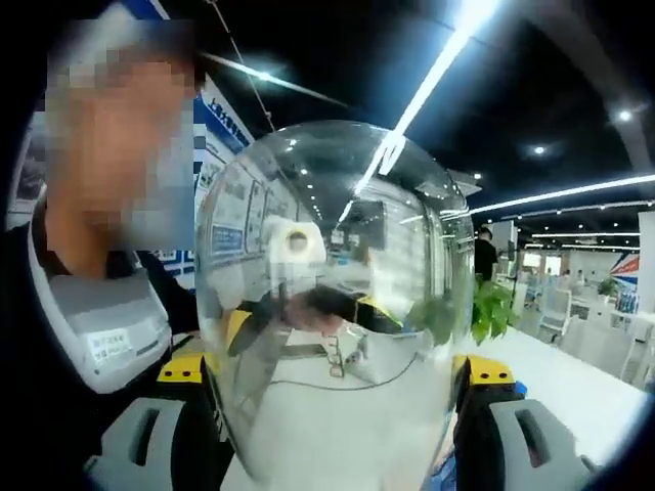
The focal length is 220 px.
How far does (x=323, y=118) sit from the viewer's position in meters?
2.663

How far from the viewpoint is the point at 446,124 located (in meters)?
2.192

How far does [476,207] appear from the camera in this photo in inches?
162.37

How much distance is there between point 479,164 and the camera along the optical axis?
2719 mm

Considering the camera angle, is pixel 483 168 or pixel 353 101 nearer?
pixel 353 101

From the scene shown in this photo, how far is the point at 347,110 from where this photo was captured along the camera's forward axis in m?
2.408

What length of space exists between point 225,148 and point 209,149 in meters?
0.364

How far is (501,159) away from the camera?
7.643 feet

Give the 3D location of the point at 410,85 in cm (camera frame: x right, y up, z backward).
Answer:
(79.7, 177.0, -170.9)

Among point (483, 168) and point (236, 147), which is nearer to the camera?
point (236, 147)

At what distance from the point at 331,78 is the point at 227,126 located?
127.7cm

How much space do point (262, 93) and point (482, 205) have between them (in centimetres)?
468.6

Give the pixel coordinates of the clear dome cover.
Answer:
(333,296)

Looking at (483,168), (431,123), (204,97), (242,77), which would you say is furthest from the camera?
(483,168)

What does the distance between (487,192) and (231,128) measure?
442.2 centimetres

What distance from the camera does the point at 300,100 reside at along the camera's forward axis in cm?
230.6

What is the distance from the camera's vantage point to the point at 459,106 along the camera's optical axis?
180.4cm

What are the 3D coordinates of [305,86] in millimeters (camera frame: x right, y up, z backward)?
(-367, 1973, -2026)
